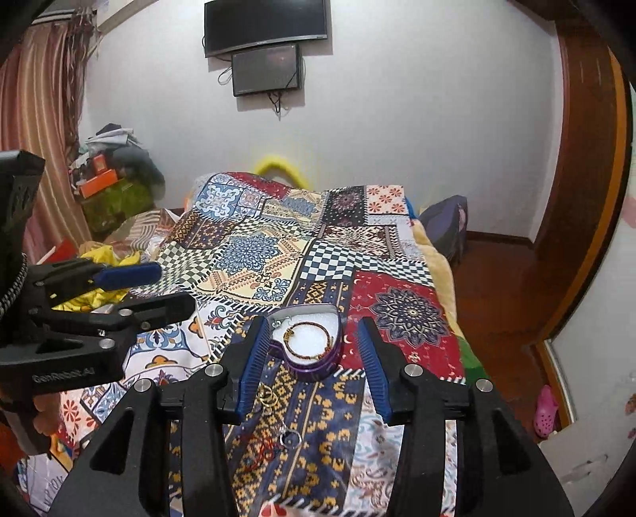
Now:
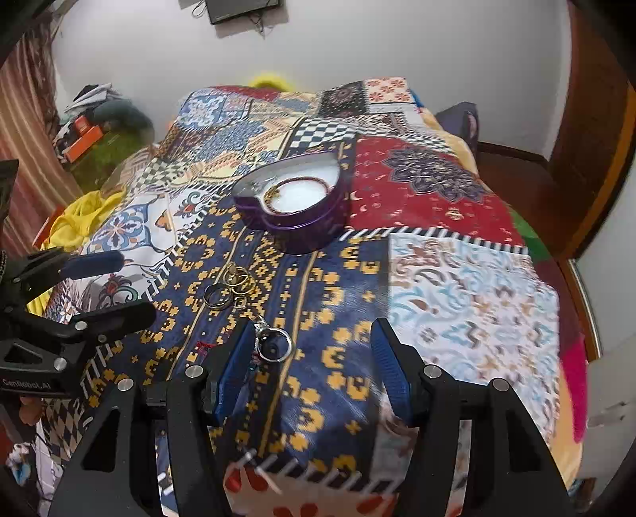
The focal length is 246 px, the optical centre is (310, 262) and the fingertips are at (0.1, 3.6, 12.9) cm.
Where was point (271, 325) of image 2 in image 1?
[288, 427]
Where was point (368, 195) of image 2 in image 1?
[356, 339]
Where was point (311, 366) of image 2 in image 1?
[312, 451]
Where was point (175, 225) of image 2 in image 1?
[206, 334]
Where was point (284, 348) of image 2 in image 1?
[296, 441]
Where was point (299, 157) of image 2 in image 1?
[309, 305]
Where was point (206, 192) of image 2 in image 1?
[231, 308]
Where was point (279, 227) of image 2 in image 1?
[296, 368]
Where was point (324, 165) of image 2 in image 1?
[326, 312]
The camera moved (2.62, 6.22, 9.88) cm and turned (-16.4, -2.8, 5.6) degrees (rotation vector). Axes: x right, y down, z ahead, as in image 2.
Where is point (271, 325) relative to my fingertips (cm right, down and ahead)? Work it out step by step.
In image 1: (288, 427)
Lens distortion: significant, but it mostly cancels in the depth
With the camera's turn undone = (288, 427) rotated by (16.4, 2.8, -5.6) degrees = (313, 340)
Parallax in x = 313 - 271 = 42 px
Pixels from centre = 313 - 310 = 3 px
Depth = (focal length * move right - pixels from centre * move ahead) / parallax = (246 * 2.62 - 3 * 9.88) / 42 = (644.52 - 29.64) / 42 = 614.88 / 42 = 14.6 cm
Right of the camera = (x - centre x) * depth / focal length = (271 - 310) * 14.6 / 246 = -2.3 cm
Down from the camera = (y - centre y) * depth / focal length = (325 - 262) * 14.6 / 246 = 3.7 cm
Offset = (right, down, depth) - fingertips = (-2.3, 3.7, 14.6) - (0.1, 3.6, 12.9) = (-2.4, 0.1, 1.7) cm
Would closing now pinch that exact spot? no
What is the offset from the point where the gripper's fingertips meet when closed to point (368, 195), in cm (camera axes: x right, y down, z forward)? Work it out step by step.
In image 1: (356, 339)
Lens distortion: too large to triangulate
Estimated depth ~ 20.5 cm
Right of the camera ~ 5.1 cm
Down from the camera ~ -5.9 cm
Offset = (right, down, depth) - fingertips = (5.1, -5.9, 20.5) - (0.1, 3.6, 12.9) = (5.0, -9.5, 7.6) cm
Would closing now pinch that exact spot? no
